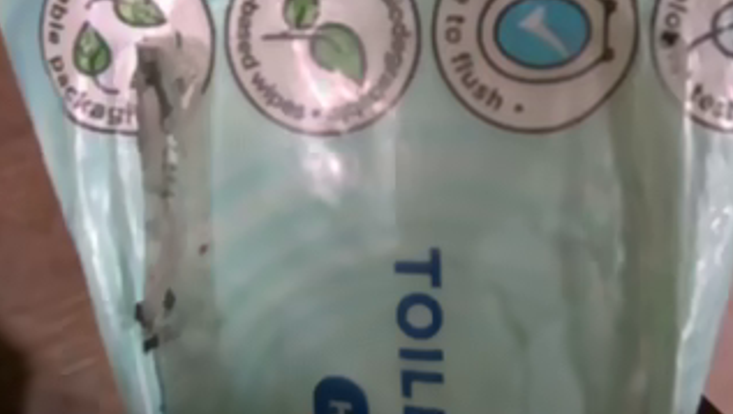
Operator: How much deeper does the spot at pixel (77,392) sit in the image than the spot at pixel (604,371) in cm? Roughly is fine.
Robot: ~8 centimeters
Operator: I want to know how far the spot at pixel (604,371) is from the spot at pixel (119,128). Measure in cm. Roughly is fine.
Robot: ~5 centimeters
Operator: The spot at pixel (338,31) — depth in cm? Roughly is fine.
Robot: ~7 centimeters
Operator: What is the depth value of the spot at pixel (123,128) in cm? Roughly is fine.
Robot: ~7 centimeters
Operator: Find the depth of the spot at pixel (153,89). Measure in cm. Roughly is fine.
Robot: ~7 centimeters
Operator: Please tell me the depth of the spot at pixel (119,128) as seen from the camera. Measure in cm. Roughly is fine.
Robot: ~7 centimeters
